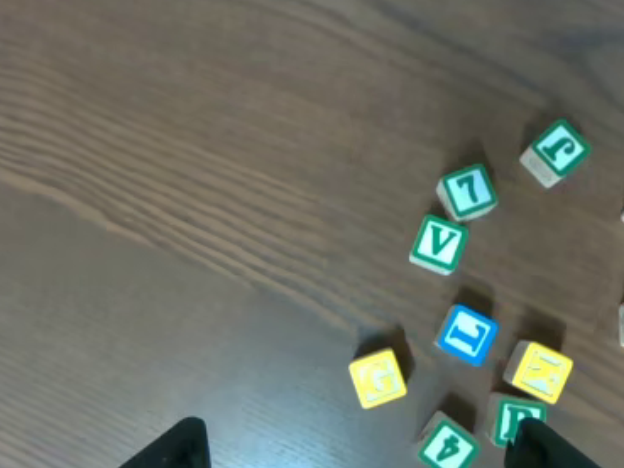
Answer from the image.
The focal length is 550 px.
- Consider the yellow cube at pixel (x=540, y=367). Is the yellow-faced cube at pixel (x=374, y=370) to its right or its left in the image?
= left
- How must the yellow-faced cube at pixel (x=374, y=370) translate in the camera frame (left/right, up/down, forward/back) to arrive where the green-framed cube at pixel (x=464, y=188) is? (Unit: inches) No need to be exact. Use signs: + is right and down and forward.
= (2, -5, 0)
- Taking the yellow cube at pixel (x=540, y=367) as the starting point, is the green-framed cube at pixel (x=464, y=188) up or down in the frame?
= up
